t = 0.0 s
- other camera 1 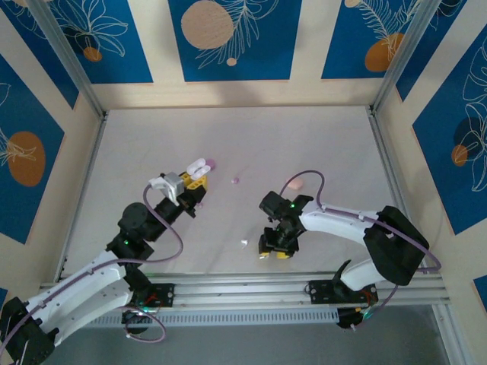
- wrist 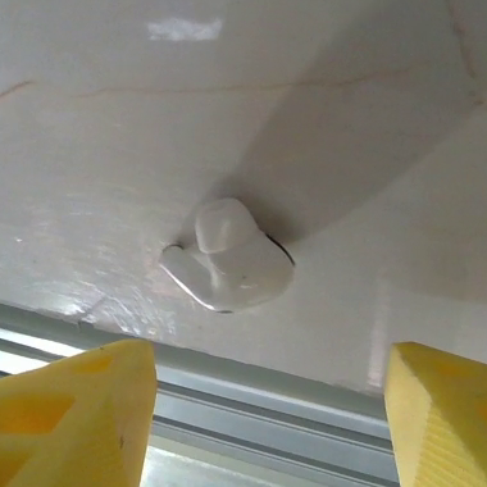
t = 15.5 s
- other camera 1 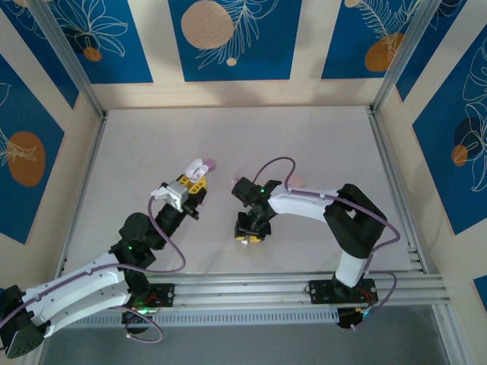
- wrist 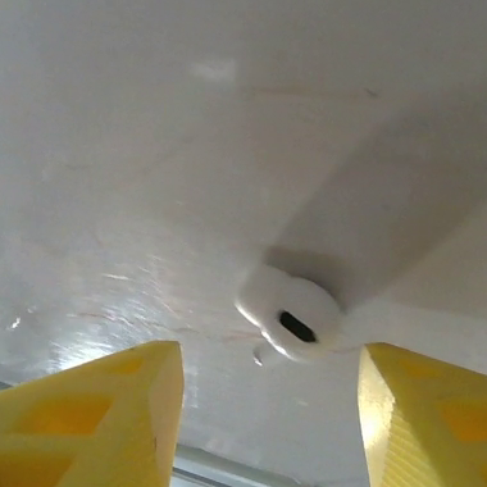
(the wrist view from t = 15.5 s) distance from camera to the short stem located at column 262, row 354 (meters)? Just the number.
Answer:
0.127
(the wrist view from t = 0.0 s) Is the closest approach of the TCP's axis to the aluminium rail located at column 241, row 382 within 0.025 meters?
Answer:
no
